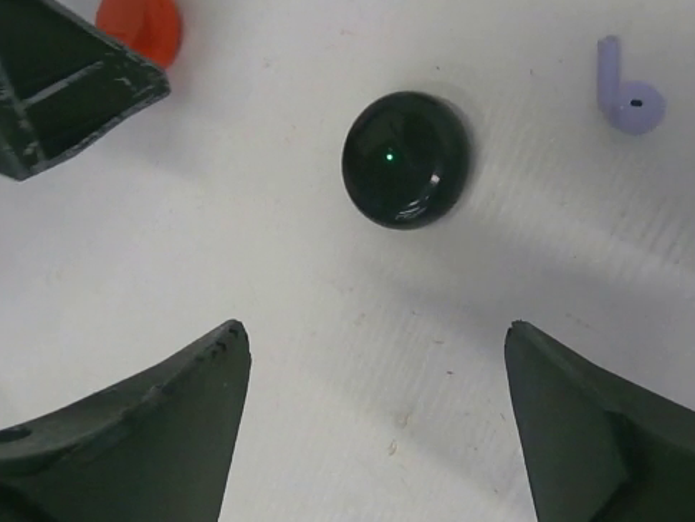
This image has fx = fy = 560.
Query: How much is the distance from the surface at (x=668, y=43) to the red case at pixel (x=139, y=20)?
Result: ~8.9 in
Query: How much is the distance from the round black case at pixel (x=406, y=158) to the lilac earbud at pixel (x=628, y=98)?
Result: ~2.8 in
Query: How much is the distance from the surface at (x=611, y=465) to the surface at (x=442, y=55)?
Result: ~6.4 in
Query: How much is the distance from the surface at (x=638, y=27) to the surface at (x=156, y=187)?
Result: ~8.9 in
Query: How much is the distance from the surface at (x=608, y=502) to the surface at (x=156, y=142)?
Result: ~10.5 in
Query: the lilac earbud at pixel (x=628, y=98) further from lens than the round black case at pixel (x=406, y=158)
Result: No
